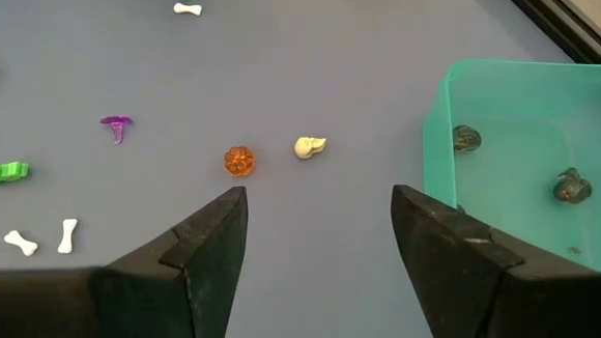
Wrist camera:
Taking max over x of the image's centre point and the teal basket near [541, 108], which would be picked, the object or the centre?
Answer:
The object.
To slide the teal basket near [541, 108] to the nearest side edge of the photo, which way should it move, left or right?
Answer:
Right.
